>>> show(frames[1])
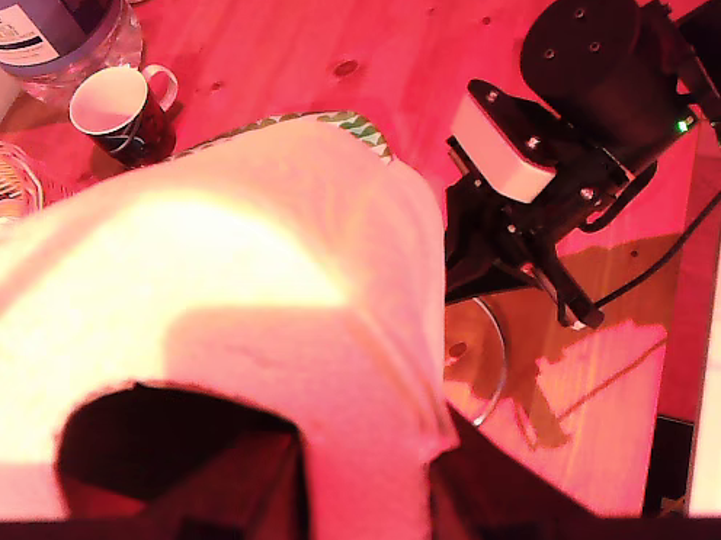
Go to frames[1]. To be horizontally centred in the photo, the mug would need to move right.
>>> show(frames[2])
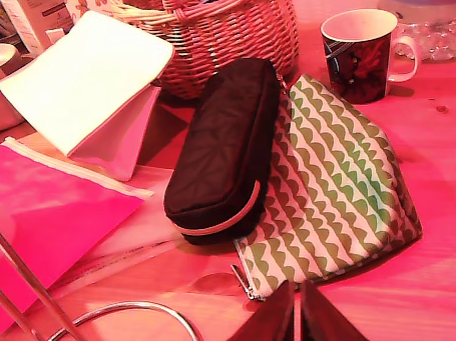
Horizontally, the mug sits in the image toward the right.
